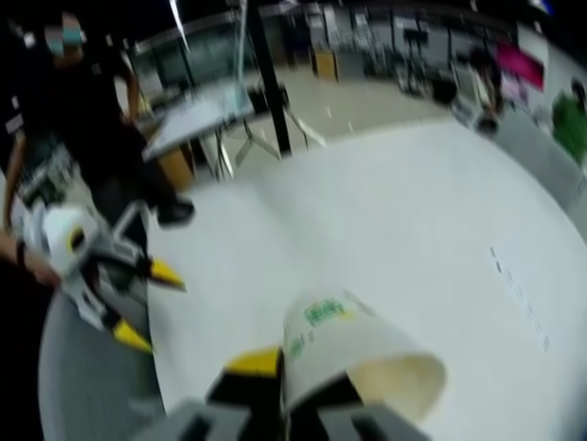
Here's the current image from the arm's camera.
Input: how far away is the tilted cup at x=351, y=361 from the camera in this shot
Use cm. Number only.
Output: 5.6
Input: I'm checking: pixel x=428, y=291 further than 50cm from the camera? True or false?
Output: false
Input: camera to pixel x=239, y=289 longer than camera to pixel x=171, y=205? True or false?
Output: false
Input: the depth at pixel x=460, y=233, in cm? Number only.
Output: 34.5
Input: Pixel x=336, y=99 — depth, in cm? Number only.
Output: 291.7
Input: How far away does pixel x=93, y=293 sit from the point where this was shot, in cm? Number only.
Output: 16.6
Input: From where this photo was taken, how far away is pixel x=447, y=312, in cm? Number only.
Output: 25.3
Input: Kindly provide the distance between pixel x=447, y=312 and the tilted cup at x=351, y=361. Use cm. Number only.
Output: 30.1
